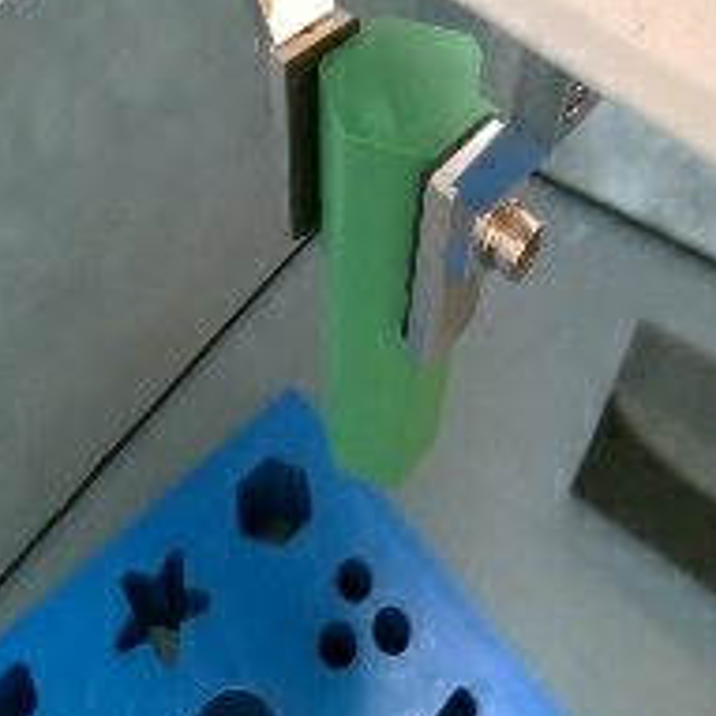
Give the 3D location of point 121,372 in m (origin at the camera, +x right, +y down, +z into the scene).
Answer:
(-0.158, 0.008, 0.385)

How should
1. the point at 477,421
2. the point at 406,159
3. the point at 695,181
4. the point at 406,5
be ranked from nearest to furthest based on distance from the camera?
the point at 406,159
the point at 477,421
the point at 695,181
the point at 406,5

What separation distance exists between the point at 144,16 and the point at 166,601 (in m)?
0.304

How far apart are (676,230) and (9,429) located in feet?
1.686

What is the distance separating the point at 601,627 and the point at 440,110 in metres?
0.287

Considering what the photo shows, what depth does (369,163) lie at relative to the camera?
4.76 inches

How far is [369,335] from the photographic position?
152mm

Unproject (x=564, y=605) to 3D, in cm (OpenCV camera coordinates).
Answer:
(11.9, 10.8, 34.1)

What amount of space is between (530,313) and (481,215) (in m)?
0.372

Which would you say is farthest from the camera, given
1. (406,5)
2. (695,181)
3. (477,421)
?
(406,5)

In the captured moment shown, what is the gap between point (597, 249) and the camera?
506 mm

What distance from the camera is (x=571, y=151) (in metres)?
0.538

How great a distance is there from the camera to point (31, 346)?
0.349 meters

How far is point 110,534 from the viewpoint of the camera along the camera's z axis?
35.3 cm

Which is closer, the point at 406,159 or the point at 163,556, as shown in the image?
the point at 406,159

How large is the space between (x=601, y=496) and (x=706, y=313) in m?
0.184

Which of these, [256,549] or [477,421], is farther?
[477,421]

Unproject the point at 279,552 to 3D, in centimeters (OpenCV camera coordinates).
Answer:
(-4.0, 7.5, 29.8)

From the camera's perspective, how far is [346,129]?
0.121m

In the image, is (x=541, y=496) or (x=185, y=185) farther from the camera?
(x=185, y=185)

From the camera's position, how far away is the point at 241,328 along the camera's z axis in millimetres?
447

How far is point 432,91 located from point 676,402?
1.133 feet

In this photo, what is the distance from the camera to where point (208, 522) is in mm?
305
